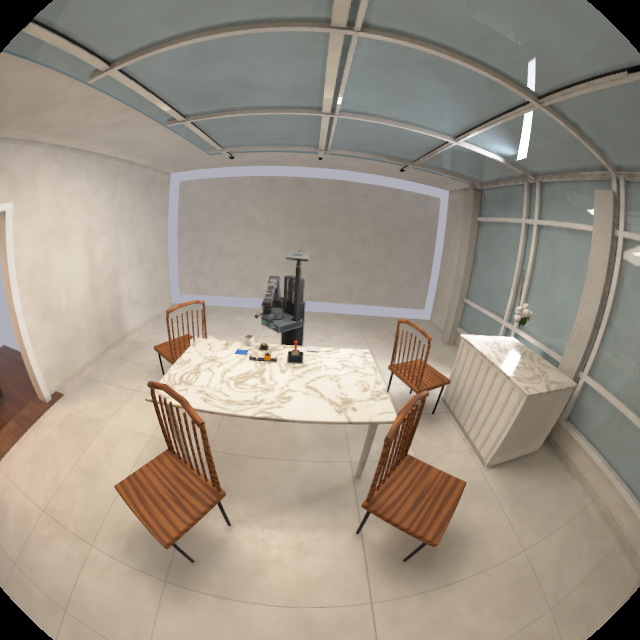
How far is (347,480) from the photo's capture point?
1672 millimetres

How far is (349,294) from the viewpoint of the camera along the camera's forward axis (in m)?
6.162

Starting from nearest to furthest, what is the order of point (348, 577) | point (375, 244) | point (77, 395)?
point (348, 577)
point (77, 395)
point (375, 244)

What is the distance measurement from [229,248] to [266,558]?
5.937 meters

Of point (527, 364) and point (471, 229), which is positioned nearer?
point (527, 364)

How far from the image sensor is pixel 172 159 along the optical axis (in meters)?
3.145

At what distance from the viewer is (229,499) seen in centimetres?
139.1

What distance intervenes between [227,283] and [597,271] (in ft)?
22.371

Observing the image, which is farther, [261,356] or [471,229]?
[471,229]

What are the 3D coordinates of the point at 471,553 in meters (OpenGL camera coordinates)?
(1.030, -1.587, -0.943)

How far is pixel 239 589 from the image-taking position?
0.770 m

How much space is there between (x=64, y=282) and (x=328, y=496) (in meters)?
3.767

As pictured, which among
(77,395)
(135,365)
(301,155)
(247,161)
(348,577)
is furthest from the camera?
(247,161)

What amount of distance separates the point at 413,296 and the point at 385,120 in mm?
4908

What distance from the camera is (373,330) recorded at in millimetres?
4693

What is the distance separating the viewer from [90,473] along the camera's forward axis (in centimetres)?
115.7

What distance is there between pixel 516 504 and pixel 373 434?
5.060ft

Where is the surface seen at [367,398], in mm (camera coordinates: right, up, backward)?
(308, -509, -1554)

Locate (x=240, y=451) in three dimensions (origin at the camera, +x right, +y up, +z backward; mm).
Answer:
(-671, -1109, -1847)

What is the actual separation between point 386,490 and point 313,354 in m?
1.220

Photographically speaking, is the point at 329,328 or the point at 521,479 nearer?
the point at 521,479

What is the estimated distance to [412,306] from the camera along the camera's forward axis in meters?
6.318

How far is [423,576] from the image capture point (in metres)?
0.865
